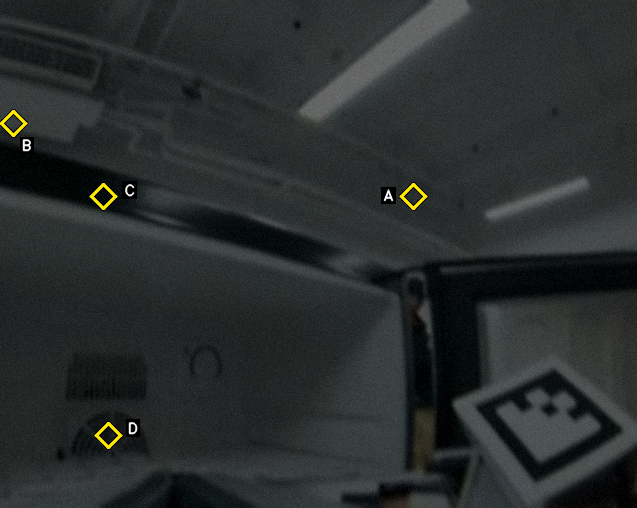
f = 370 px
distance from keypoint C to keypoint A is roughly 5237 millimeters
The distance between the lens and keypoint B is 1884 millimeters.
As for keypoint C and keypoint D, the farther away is keypoint D.
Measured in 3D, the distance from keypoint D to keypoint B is 2677 millimeters.
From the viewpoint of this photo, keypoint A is 5156 millimeters away.
